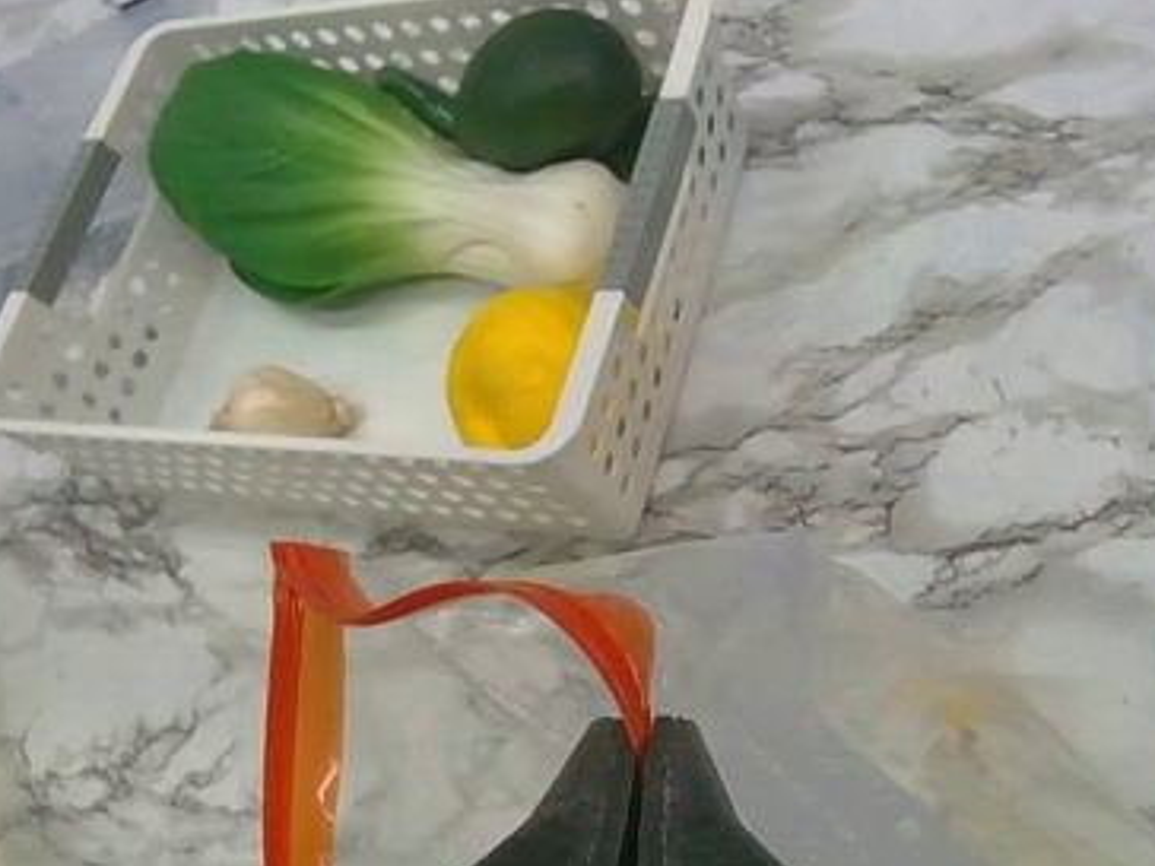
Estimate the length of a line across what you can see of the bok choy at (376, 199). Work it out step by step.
Physical span: about 8.1 cm
Edges: (342, 295), (407, 113)
Span in the image = sqrt((407 - 342)^2 + (295 - 113)^2) = 193 px
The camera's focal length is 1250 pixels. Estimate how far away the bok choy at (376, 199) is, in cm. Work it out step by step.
Depth = focal length * physical span / span in the image = 1250 * 8.1 / 193 = 52.5 cm
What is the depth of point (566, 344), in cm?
42.8
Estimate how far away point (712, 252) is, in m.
0.494
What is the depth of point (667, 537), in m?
0.463
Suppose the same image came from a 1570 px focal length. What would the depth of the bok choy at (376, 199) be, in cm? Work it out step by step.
Depth = focal length * physical span / span in the image = 1570 * 8.1 / 193 = 65.9 cm
